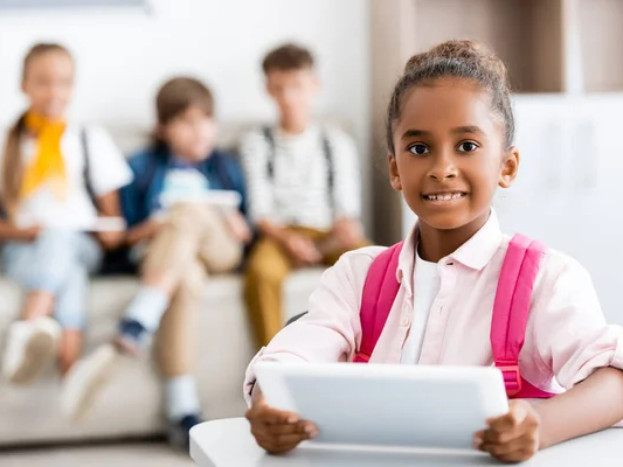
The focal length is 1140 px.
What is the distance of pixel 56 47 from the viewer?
10.8 ft

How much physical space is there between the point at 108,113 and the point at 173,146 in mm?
541

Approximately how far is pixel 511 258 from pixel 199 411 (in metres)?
2.00

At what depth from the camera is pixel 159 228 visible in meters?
3.24

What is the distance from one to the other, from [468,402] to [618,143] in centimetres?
290

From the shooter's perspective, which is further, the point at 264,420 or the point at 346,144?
the point at 346,144

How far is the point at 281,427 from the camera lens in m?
1.03

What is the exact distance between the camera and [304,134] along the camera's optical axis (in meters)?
3.54

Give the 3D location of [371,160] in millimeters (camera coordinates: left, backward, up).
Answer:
(-210, -4027, 258)

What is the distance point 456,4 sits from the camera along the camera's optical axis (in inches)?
157

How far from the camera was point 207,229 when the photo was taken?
3249 mm

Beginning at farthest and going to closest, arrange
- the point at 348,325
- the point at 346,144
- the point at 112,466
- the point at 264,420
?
the point at 346,144, the point at 112,466, the point at 348,325, the point at 264,420

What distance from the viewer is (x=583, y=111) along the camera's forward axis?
12.0 feet

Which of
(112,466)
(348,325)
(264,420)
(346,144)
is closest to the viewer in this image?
(264,420)

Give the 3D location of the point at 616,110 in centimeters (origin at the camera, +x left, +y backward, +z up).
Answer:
(-98, -367, 40)

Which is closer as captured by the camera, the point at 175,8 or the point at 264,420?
the point at 264,420

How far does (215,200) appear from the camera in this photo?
10.9ft

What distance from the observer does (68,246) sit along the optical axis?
317 cm

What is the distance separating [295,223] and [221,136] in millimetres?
413

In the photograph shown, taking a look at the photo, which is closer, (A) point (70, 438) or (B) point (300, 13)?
(A) point (70, 438)

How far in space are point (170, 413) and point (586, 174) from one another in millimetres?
1546

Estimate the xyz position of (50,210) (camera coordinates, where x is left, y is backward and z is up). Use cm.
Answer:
(75, -329, 7)

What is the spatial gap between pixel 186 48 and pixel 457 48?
2624 millimetres
